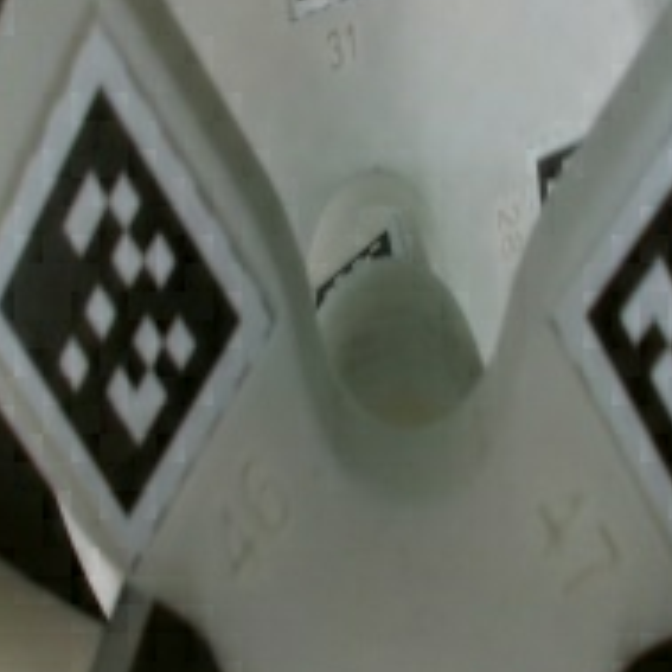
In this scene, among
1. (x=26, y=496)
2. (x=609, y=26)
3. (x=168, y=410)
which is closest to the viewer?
(x=168, y=410)

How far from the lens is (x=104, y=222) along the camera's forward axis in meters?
0.058

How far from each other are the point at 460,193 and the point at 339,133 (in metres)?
0.038

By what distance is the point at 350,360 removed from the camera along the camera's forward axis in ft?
0.307

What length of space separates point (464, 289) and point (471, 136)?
0.027m

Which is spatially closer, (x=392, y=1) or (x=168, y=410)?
(x=168, y=410)

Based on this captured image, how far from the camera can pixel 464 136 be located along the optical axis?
16.5cm

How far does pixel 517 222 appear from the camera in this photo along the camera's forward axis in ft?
0.559

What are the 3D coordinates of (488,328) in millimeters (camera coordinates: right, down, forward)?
(49, -1, 177)

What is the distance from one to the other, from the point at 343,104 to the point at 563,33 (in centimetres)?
6.5

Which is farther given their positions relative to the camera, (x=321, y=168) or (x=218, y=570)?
(x=321, y=168)

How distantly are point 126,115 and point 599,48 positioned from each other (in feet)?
0.480

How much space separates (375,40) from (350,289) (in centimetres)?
7.2

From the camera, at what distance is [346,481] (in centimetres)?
6.5

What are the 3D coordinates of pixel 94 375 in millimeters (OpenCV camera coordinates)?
(-26, 2, 61)

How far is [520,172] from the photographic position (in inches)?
6.58

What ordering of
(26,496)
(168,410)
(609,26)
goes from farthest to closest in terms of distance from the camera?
(26,496) > (609,26) > (168,410)

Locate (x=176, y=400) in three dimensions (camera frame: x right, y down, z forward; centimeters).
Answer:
(-1.7, 0.4, 6.2)

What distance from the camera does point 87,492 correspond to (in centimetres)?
6.5

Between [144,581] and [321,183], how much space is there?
4.35 inches

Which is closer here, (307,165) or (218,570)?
(218,570)

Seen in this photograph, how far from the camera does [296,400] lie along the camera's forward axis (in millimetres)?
62

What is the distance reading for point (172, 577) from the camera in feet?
0.224
